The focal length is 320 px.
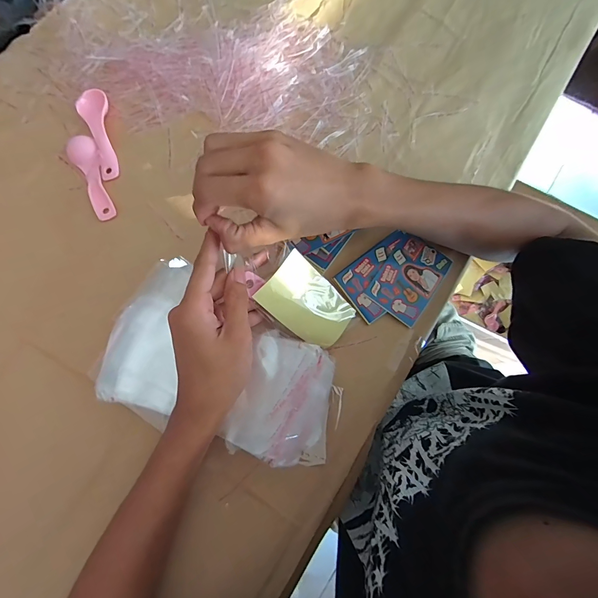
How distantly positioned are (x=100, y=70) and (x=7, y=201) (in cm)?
18.7

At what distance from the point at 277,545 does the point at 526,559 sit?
203mm

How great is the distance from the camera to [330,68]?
382mm

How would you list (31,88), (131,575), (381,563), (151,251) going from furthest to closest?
(31,88), (151,251), (381,563), (131,575)

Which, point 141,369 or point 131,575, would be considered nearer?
point 131,575

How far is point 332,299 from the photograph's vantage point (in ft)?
1.021

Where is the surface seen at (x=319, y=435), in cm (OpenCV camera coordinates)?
(1.7, 11.4, 27.0)

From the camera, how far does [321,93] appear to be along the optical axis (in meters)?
0.379

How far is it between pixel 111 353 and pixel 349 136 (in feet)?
1.096

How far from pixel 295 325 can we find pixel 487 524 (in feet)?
0.637

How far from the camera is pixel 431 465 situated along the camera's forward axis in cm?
29.2

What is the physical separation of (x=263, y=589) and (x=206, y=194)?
342 mm

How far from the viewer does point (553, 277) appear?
29.9cm

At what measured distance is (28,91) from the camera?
0.387 metres

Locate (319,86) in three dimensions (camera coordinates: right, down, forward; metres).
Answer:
(0.024, -0.250, 0.382)

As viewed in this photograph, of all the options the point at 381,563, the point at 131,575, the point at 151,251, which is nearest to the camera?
the point at 131,575

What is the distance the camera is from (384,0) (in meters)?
0.416

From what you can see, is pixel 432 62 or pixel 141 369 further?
pixel 432 62

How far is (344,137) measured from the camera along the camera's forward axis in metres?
0.371

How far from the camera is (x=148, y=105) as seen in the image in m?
0.377

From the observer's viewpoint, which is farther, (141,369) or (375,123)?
(375,123)

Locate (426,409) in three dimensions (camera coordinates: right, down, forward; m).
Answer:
(0.147, 0.127, 0.374)

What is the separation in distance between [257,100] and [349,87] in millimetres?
110
